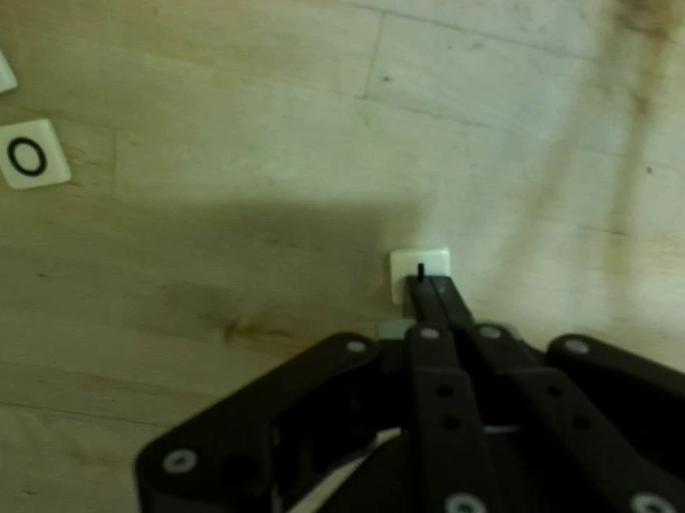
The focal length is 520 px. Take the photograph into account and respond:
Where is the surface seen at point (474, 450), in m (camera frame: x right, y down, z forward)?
(0.020, 0.030, 0.080)

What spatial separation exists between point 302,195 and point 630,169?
0.10 meters

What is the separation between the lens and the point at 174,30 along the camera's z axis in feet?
0.46

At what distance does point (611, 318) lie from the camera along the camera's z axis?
0.596 feet

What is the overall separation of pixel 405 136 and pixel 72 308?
126 mm

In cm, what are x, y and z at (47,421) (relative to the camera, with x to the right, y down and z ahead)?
(-11.4, 6.4, 20.0)

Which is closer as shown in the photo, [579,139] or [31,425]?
[579,139]

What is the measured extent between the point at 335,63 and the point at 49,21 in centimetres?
7.8

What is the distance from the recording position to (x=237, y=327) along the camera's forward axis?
182 millimetres

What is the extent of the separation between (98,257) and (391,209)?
0.10m

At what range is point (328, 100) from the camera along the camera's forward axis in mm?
149

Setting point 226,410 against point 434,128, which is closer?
point 226,410

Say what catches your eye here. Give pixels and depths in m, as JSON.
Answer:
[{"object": "lone pale tile", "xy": [403, 261], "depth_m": 0.171}, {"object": "wooden tabletop", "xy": [270, 106], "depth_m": 0.150}]

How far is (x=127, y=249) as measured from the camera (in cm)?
16.9

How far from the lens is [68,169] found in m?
0.16

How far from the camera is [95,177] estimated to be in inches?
6.24

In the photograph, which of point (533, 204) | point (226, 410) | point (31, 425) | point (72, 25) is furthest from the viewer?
point (31, 425)

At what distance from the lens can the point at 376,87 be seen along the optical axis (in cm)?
14.8
